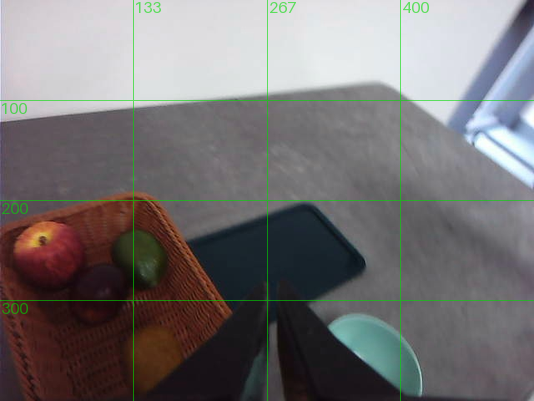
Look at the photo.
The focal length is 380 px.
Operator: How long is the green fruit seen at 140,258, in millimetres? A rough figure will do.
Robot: 75
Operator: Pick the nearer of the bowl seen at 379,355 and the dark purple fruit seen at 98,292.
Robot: dark purple fruit
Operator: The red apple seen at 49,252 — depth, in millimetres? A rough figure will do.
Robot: 410
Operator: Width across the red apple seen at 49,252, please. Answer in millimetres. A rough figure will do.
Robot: 72
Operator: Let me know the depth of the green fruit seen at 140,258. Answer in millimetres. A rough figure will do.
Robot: 449
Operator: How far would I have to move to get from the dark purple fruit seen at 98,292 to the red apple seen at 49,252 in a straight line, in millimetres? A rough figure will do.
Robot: 71
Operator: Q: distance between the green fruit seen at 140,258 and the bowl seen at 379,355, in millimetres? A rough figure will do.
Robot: 316
